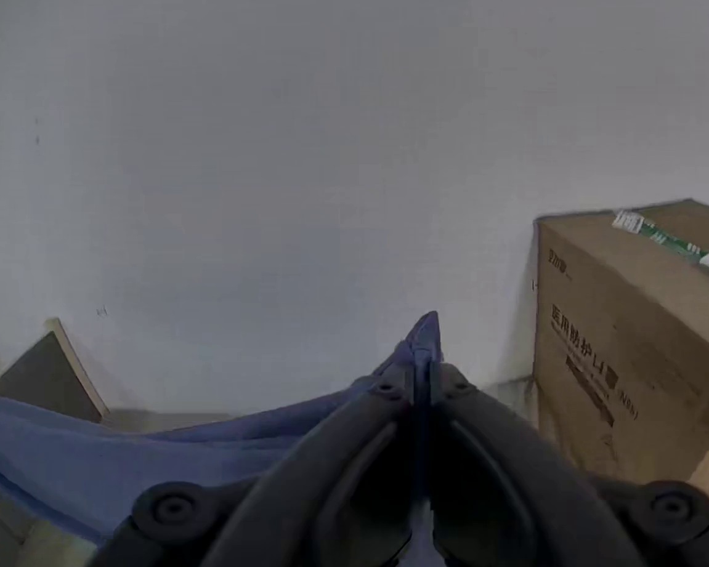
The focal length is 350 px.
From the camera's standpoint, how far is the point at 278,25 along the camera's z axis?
58.2 centimetres

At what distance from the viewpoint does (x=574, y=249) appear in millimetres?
578

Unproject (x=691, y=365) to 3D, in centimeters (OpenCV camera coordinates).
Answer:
(40.0, 12.5, 28.7)

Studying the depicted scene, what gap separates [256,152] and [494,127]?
0.516 m

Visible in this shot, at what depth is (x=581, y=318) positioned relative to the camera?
0.583 metres

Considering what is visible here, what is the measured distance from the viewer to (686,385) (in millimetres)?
297

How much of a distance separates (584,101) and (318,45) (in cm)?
61.2

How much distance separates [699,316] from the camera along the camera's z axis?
295 mm

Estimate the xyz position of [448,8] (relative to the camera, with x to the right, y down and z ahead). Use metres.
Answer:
(0.172, -0.557, 0.541)

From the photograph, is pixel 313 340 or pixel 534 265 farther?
pixel 313 340

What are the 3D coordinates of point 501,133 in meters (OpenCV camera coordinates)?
(0.309, -0.316, 0.650)

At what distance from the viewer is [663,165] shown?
0.640 m

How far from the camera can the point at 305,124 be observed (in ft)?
2.201

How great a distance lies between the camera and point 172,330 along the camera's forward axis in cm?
90.9

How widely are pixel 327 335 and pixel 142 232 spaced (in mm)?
538

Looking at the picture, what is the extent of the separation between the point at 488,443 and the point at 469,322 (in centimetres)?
83.3

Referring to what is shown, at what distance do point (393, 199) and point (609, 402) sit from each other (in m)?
0.597

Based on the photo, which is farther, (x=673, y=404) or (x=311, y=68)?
(x=311, y=68)

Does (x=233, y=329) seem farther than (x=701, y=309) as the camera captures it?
Yes

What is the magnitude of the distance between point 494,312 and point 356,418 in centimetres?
83.6

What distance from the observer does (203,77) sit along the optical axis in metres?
0.635

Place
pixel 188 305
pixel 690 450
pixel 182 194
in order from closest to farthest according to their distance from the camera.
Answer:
pixel 690 450 < pixel 182 194 < pixel 188 305

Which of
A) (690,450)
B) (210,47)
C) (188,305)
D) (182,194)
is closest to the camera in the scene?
(690,450)
